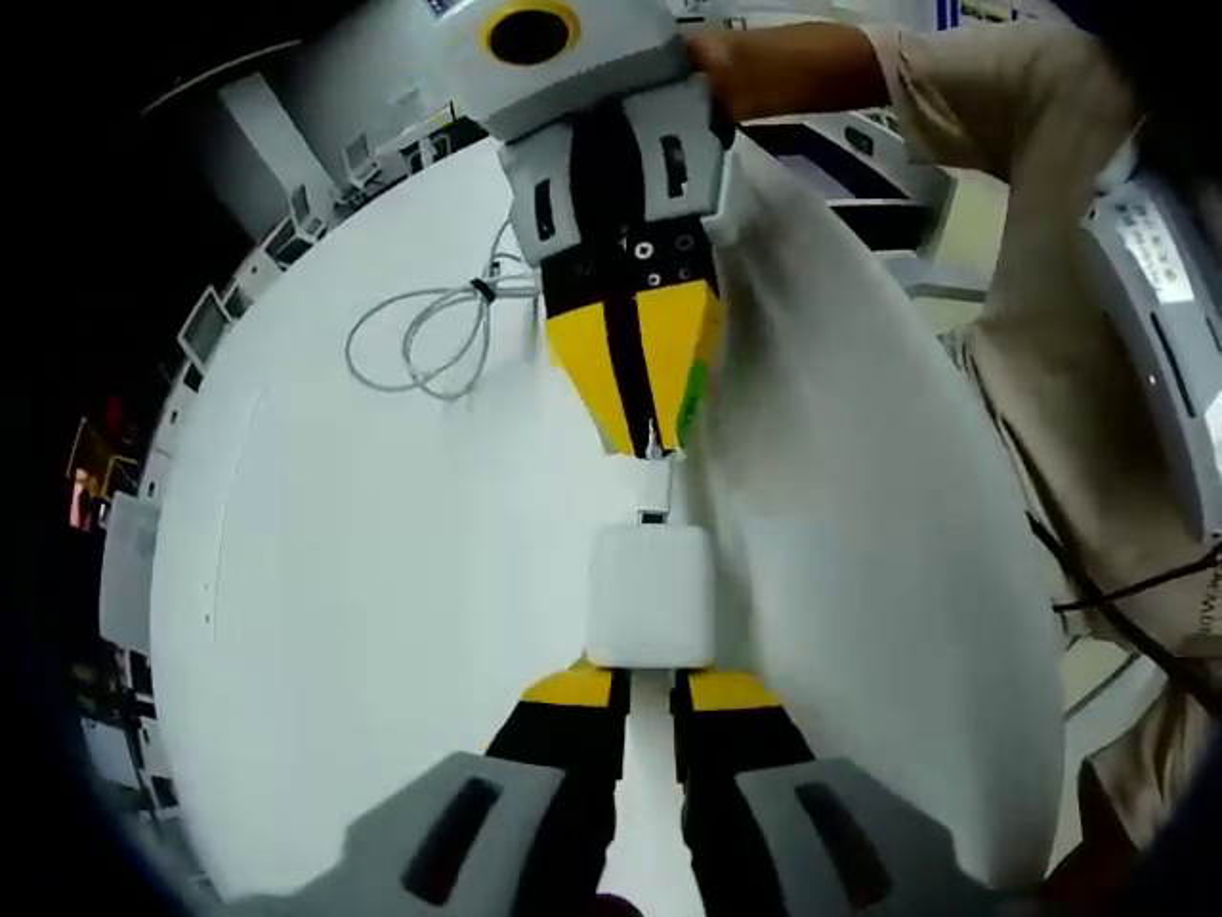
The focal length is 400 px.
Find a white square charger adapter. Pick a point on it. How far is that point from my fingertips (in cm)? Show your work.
Where the fingertips would meet: at (633, 626), depth ≈ 12.4 cm
White square charger adapter: at (652, 572), depth ≈ 10.3 cm
Ahead = object depth − fingertip depth = 10.3 − 12.4 = -2.1 cm
Right of the fingertips ≈ 0.5 cm
Down from the fingertips ≈ -2.4 cm
Total distance = √(ahead² + right² + down²) = √((-2.1)² + 0.5² + (-2.4)²) = 3.2 cm
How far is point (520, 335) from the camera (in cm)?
20.9
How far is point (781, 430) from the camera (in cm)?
15.4
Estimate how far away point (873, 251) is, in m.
0.40
